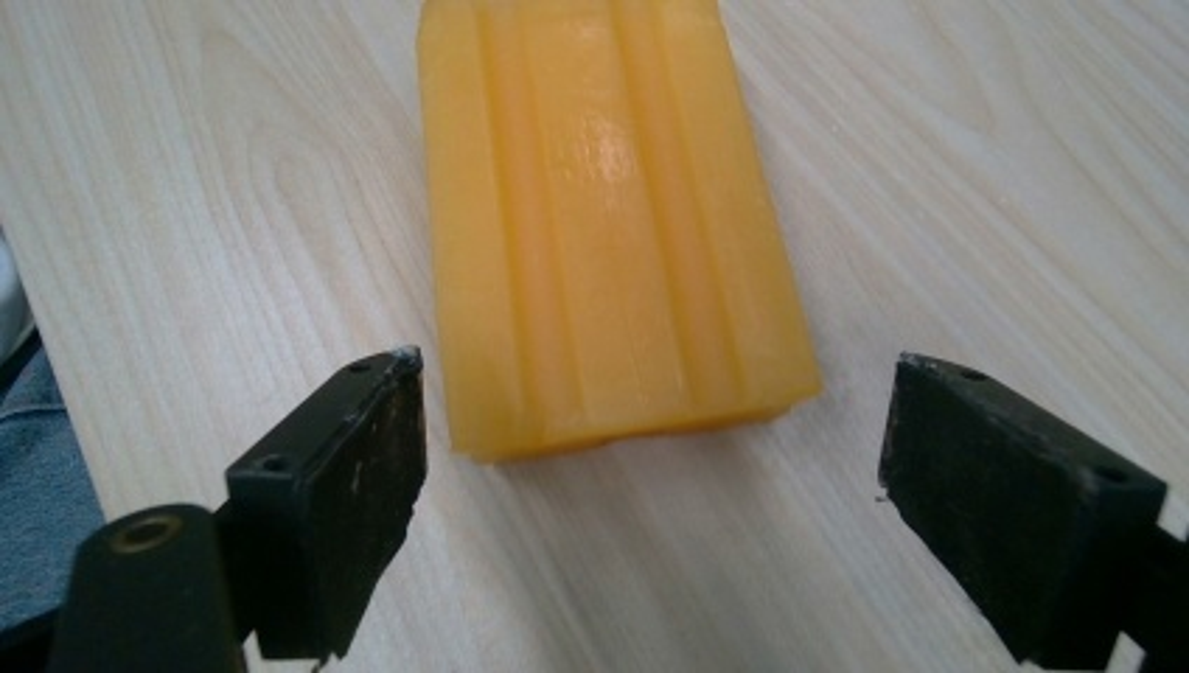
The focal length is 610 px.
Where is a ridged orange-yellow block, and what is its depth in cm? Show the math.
Position in the image: (621, 321)
Edges: (434, 234), (768, 192)
Size in the image = √((768 − 434)² + (234 − 192)²) = 337 px
Actual size ≈ 7.1 cm
Distance from the camera = focal length × actual size ÷ size in the image = 610 × 7.1 ÷ 337 = 12.9 cm
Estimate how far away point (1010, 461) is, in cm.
6.9
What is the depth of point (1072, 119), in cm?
16.0
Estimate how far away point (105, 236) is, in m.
0.161
